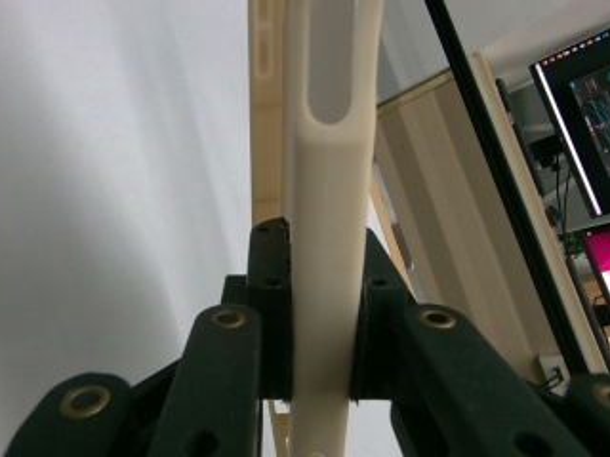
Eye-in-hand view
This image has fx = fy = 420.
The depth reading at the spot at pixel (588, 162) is 1555 mm.
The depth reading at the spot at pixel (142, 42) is 213 mm.
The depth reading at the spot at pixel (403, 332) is 64 mm.
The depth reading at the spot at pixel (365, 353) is 69 mm.
